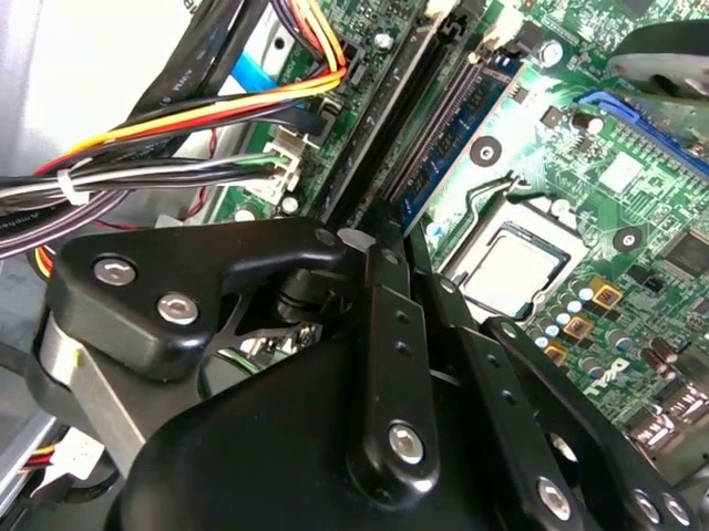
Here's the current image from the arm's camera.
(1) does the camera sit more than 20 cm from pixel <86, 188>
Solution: no
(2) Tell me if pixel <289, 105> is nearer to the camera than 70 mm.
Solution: no
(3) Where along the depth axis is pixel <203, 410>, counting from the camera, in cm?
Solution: 6.4 cm
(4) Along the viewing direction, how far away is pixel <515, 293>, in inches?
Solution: 7.5 in
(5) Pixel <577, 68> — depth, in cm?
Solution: 15.4 cm
